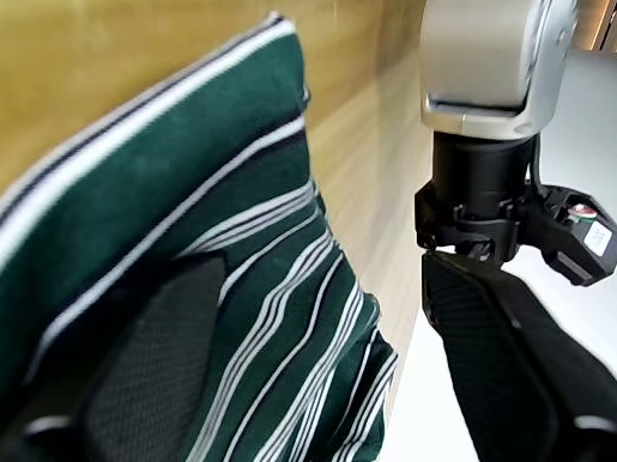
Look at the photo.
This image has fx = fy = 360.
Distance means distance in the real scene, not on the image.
**Report the point-to-point distance between pixel (493, 273) and pixel (168, 381). No need to be exact.**
0.07 metres

**What's the camera's distance to pixel (35, 25)? No need to be exact.**
0.06 metres

**what depth is pixel (227, 217) at
No need to be exact.**
0.10 metres

**Give the depth of pixel (168, 421) relative to the camera. No need to be exact.**
0.07 metres

